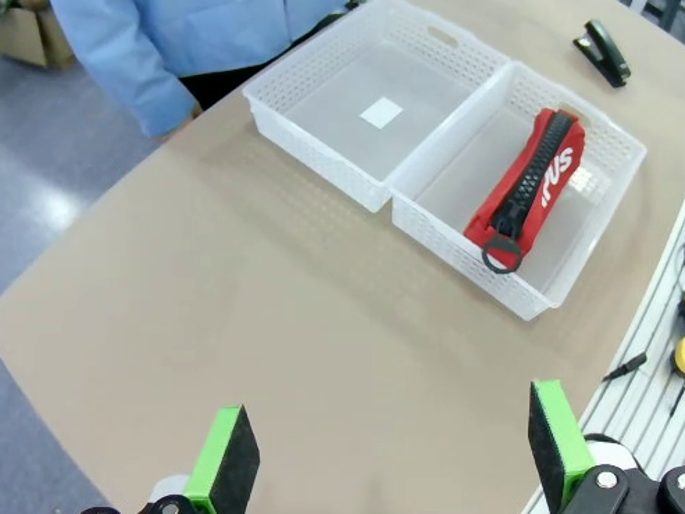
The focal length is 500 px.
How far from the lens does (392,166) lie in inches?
24.32

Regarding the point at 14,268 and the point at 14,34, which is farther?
the point at 14,34

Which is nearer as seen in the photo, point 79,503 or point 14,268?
point 79,503

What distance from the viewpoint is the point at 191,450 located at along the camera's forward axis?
45.8 centimetres

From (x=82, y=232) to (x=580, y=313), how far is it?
602 millimetres

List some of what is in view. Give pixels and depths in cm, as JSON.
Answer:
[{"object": "little white square label", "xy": [381, 113], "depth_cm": 65.8}]

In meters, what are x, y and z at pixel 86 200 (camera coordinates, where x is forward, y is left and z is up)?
(1.671, 0.931, 0.207)

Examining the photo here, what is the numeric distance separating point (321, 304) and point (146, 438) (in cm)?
23.1

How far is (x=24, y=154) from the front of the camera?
69.92 inches

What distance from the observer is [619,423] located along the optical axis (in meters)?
0.610

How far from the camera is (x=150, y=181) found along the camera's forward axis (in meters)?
0.600

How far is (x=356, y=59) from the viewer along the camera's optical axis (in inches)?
27.53

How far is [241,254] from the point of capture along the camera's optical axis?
0.558 meters

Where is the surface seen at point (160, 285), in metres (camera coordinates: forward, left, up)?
(0.537, 0.203, -0.031)

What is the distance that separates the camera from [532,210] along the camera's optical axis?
51.4cm

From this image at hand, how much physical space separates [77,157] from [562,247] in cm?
180.8

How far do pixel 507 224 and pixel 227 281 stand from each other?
11.91 inches

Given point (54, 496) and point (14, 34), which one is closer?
point (54, 496)
